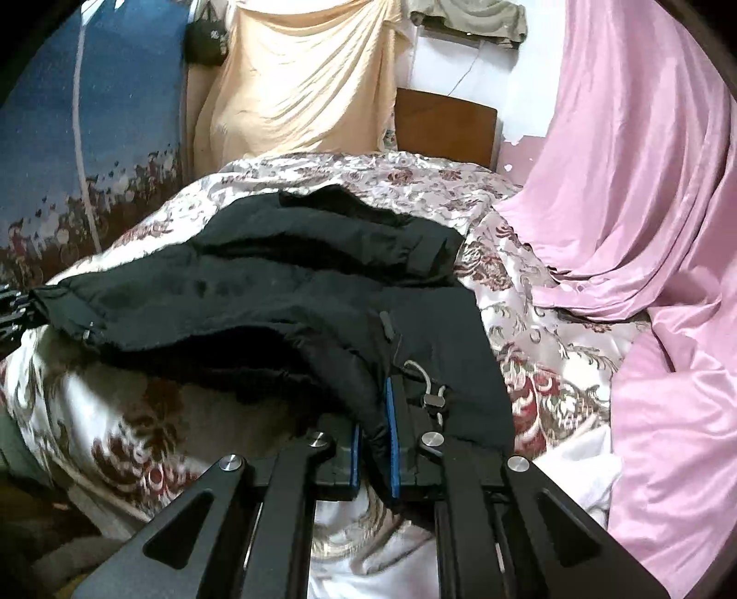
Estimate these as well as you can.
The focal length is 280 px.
**Question:** Tell me if the point at (231, 143) is beyond 1.8 m from the camera. Yes or no?
**Answer:** No.

**Question:** Which one is closer up, the point at (385, 108) or the point at (332, 482)?
**Answer:** The point at (332, 482).

**Question:** Figure out whether the point at (529, 289) or the point at (515, 137) is nearer the camera.
**Answer:** The point at (529, 289).

**Question:** Which one's further back, the point at (546, 161) or the point at (430, 155)?
**Answer:** The point at (430, 155).

